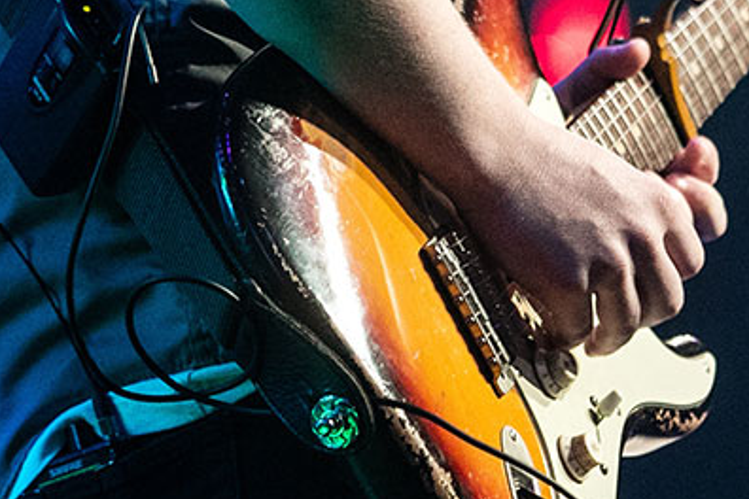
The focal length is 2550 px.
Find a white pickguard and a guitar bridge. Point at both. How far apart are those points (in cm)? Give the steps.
White pickguard: at (613, 409), depth: about 149.2 cm
Guitar bridge: at (470, 303), depth: about 133.4 cm
Gap across the image: about 10.9 cm
Depth gap = 149.2 - 133.4 = 15.8 cm
Total distance = sqrt(gap across the image^2 + depth gap^2) = sqrt(10.9^2 + 15.8^2) = 19.2 cm
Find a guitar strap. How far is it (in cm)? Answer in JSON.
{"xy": [101, 14], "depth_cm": 126.7}
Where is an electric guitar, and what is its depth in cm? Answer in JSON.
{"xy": [466, 318], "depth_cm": 132.8}
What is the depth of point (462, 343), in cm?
131.8
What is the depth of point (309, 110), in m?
1.274
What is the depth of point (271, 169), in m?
1.243
